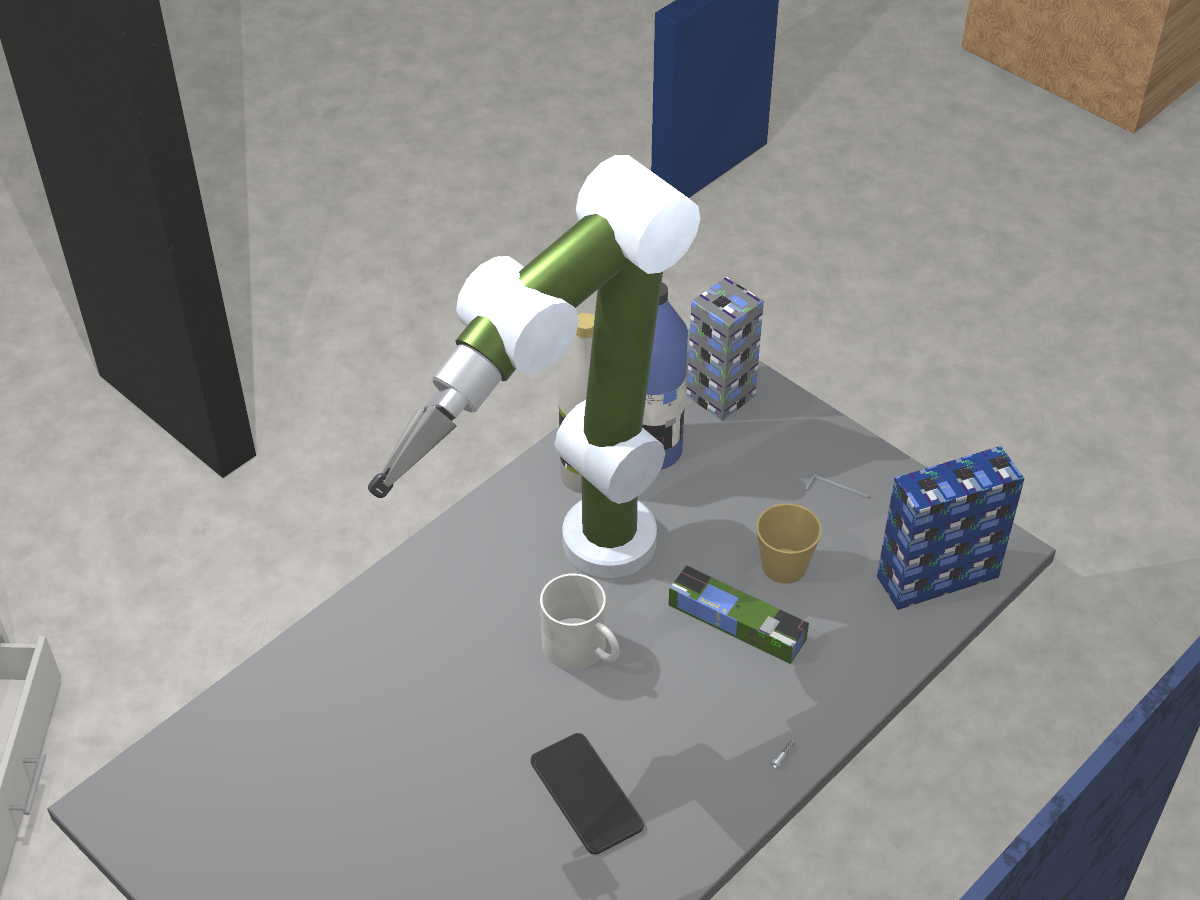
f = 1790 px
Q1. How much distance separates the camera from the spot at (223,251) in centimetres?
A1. Around 391 cm.

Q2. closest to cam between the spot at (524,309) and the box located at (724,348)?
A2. The spot at (524,309).

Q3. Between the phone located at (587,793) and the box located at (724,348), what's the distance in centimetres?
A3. Around 68 cm.

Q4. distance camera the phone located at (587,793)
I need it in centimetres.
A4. Around 220 cm.

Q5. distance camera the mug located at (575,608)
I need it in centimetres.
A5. Around 237 cm.

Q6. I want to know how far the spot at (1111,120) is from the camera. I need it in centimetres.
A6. Around 420 cm.

